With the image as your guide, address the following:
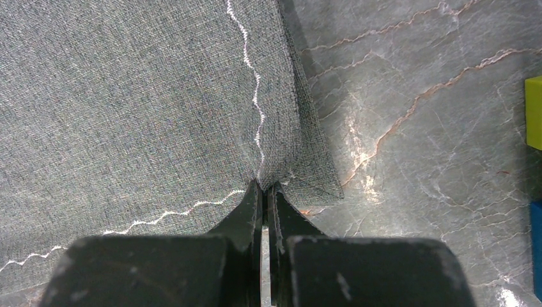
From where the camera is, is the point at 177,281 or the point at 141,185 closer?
the point at 177,281

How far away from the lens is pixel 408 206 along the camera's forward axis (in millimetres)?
153

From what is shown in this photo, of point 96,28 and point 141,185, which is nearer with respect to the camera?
point 96,28

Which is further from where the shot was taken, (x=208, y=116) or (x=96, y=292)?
(x=208, y=116)

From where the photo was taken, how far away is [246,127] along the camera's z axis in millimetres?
151

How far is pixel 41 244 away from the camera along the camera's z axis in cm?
20.8

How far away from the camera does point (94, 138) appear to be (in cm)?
16.8

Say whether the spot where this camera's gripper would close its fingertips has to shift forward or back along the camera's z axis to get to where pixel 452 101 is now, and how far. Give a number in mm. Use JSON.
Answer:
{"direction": "back", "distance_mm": 19}

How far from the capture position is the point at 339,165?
0.150 metres

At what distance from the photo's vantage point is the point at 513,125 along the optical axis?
13.0cm

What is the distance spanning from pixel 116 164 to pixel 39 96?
58 millimetres

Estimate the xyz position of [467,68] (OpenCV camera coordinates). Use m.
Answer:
(0.090, -0.039, 0.125)

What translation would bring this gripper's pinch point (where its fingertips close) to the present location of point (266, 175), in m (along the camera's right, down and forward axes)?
(0.000, -0.005, -0.001)

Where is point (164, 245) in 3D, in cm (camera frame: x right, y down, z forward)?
(-1.3, 1.1, 3.3)

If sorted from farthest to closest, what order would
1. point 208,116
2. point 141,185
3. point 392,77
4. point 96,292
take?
point 141,185, point 208,116, point 392,77, point 96,292

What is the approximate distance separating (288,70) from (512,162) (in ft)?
0.395

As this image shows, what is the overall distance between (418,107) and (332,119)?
41 millimetres

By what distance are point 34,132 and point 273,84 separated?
15.5cm

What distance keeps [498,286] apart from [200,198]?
0.186m

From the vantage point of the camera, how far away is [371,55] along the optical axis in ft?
0.423

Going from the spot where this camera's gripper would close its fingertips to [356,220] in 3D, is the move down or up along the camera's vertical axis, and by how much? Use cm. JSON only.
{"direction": "down", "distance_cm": 2.2}

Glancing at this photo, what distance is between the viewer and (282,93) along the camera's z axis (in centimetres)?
13.9

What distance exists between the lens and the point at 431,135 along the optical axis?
13.7cm

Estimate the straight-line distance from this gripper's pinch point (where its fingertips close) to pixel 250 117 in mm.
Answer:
38

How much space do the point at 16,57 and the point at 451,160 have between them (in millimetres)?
243

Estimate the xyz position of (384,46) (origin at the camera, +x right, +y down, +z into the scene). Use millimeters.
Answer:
(53, -50, 127)

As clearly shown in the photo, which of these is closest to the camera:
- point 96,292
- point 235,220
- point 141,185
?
point 96,292
